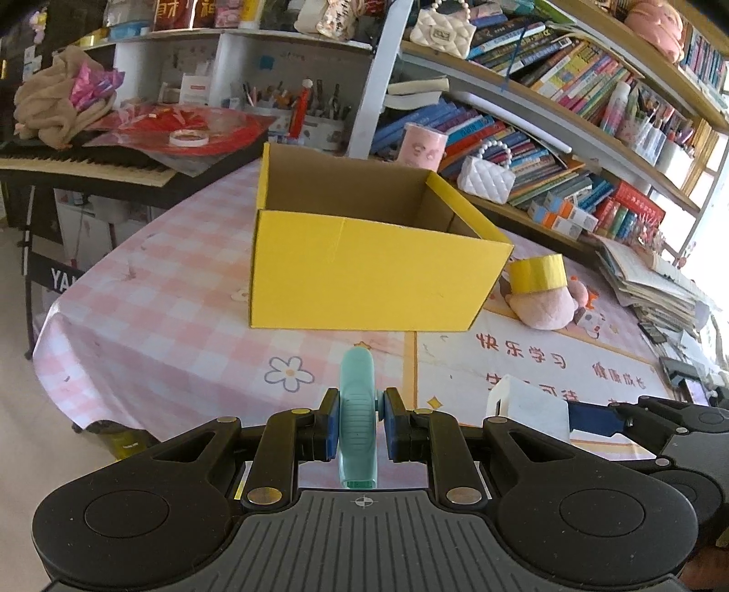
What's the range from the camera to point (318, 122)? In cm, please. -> ~77.6 centimeters.
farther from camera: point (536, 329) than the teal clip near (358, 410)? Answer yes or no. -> Yes.
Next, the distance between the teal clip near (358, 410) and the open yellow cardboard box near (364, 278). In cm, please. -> ~17.6 centimeters.
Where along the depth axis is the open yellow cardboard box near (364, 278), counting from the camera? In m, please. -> ~0.293 meters.
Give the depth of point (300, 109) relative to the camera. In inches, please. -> ~24.7 inches.
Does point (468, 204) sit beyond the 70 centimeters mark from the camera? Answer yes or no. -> No.
